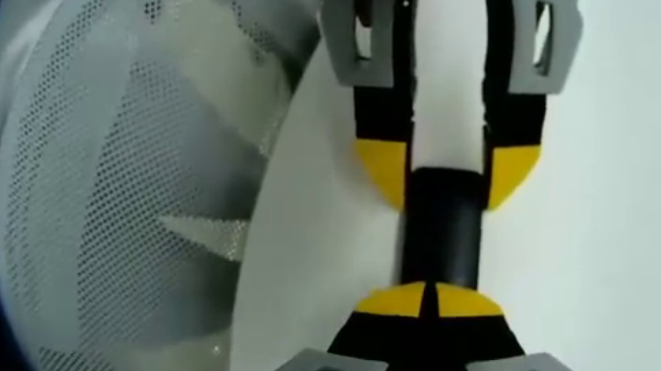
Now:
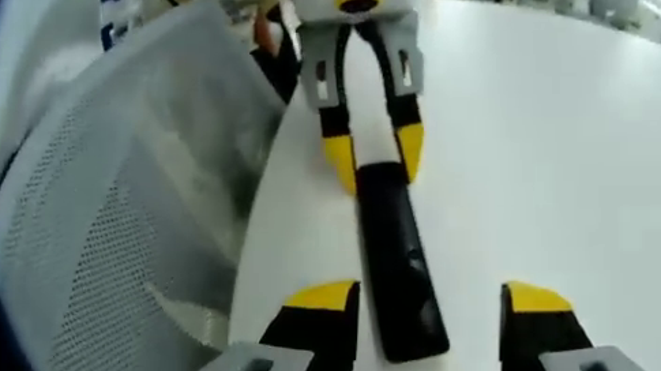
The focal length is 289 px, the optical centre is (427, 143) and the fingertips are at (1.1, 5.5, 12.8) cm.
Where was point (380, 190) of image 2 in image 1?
[439, 212]
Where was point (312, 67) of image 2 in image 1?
[346, 1]
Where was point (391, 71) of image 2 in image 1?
[514, 39]
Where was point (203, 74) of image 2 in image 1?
out of view
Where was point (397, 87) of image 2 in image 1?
[515, 76]
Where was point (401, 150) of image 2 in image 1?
[489, 163]
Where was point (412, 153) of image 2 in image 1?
[508, 179]
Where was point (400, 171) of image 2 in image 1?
[477, 188]
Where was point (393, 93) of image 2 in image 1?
[504, 82]
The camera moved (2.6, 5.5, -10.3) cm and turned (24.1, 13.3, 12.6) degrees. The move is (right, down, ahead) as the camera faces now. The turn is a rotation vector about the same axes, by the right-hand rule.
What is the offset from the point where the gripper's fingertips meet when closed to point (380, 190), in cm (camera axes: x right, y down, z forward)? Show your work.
In image 1: (439, 212)
Lens distortion: small
Without the rotation = (439, 212) rotated by (-24.1, -13.3, -12.6) degrees = (400, 369)
Shift in y = 369 - 190 = 179 px
Pixels from centre = 369 - 143 = 226 px
Depth = (focal length * move down - pixels from centre * move ahead) / shift = (289 * 5.5 - 226 * (-10.3)) / 179 = (1589.5 - (-2327.8)) / 179 = 3917.3 / 179 = 21.9 cm
Right of the camera = (x - centre x) * depth / focal length = (380 - 427) * 21.9 / 289 = -3.6 cm
Down from the camera = (y - centre y) * depth / focal length = (190 - 143) * 21.9 / 289 = 3.6 cm
Offset = (right, down, depth) - fingertips = (-3.6, 3.6, 21.9) - (1.1, 5.5, 12.8) = (-4.7, -1.9, 9.1) cm
Between the fingers? no
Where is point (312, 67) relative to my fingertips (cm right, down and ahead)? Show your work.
In image 1: (346, 1)
Lens distortion: large, but it mostly cancels out here
Without the rotation = (346, 1) rotated by (-24.1, -13.3, -12.6) degrees = (262, 153)
Shift in y = 153 - 67 = 86 px
Pixels from centre = 153 - 143 = 10 px
Depth = (focal length * move down - pixels from centre * move ahead) / shift = (289 * 5.5 - 10 * (-10.3)) / 86 = (1589.5 - (-103)) / 86 = 1692.5 / 86 = 19.7 cm
Right of the camera ≈ -8.5 cm
Down from the camera ≈ -5.7 cm
Offset = (right, down, depth) - fingertips = (-8.5, -5.7, 19.7) - (1.1, 5.5, 12.8) = (-9.6, -11.2, 6.9) cm
Between the fingers? no
